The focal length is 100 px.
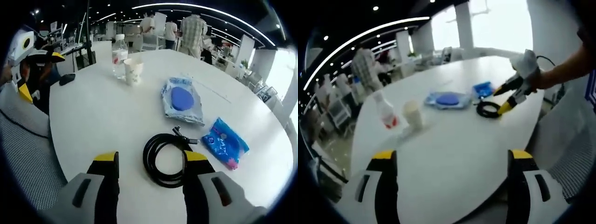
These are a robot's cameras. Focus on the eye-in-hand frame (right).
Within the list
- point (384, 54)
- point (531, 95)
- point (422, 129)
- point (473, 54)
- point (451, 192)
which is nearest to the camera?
point (451, 192)

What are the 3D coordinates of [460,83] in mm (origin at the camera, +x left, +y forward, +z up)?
(-62, 622, 170)

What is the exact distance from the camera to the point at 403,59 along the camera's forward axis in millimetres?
4451

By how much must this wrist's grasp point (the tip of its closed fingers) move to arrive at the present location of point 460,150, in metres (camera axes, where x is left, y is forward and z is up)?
(-0.028, 0.133, -0.060)

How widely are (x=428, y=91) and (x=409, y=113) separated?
1.017 feet

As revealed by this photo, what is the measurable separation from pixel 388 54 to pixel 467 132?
617.7 cm

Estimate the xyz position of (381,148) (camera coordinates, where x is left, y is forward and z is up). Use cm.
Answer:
(24.9, 27.2, -13.8)

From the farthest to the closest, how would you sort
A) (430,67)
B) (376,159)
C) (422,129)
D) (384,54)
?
(384,54) → (430,67) → (422,129) → (376,159)

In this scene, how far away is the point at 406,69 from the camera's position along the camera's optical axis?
2732 mm

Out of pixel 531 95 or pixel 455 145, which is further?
pixel 531 95

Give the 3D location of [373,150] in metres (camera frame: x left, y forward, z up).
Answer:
(0.287, 0.261, -0.152)

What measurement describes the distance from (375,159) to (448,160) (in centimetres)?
20.3

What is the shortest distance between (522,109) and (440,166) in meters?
0.383

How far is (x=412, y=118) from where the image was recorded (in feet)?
0.996

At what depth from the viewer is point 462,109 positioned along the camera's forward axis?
40.2cm

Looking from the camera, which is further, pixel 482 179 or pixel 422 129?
pixel 422 129

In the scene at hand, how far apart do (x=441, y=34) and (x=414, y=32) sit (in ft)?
8.447

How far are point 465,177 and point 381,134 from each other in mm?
356

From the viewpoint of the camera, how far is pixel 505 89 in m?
0.280

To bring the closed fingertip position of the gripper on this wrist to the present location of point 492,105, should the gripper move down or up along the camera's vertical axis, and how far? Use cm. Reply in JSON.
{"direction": "up", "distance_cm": 7.1}

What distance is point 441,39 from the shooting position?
329.6 cm

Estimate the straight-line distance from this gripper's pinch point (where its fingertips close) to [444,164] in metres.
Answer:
0.136

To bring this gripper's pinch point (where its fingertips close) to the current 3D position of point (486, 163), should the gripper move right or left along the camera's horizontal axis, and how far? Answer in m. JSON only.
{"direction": "right", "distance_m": 0.091}

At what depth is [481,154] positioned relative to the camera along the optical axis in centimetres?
23.5

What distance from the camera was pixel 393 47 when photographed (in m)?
4.123

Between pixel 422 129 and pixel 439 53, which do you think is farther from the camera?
pixel 439 53

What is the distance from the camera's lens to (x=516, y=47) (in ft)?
5.031
